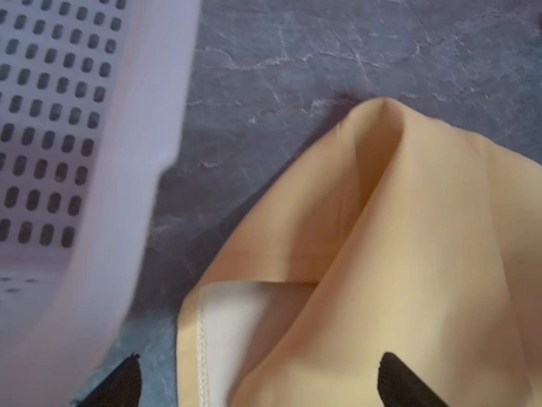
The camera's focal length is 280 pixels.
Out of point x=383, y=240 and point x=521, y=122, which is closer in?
point x=383, y=240

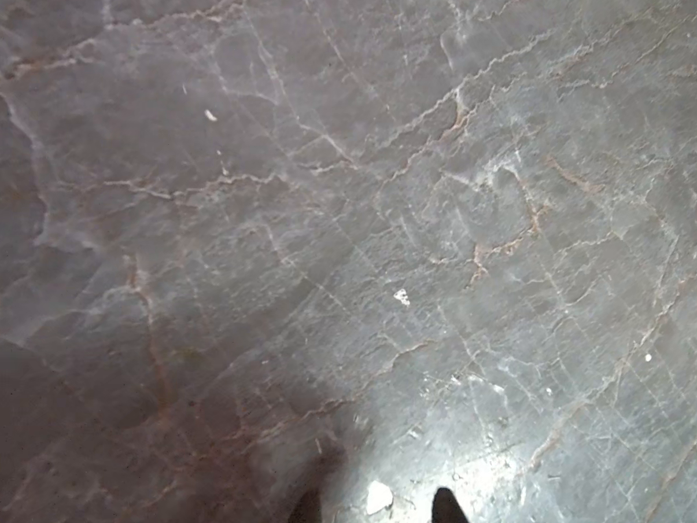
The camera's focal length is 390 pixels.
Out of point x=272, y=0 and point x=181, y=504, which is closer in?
point x=181, y=504

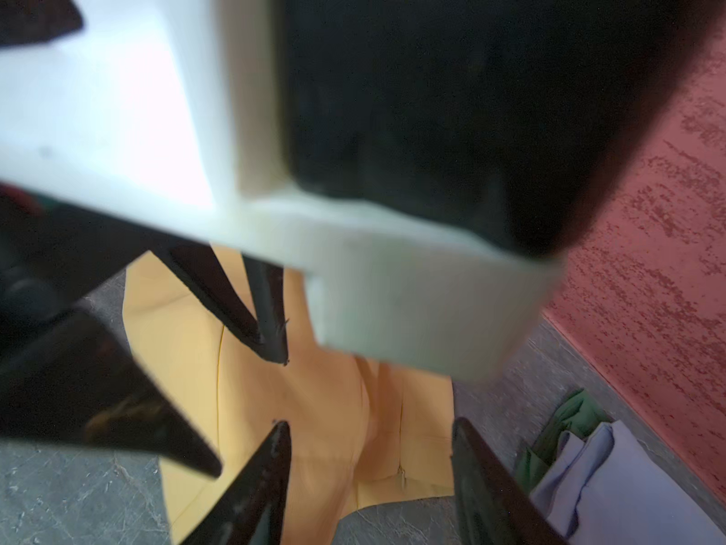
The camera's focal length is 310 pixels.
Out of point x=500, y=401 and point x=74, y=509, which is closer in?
point x=74, y=509

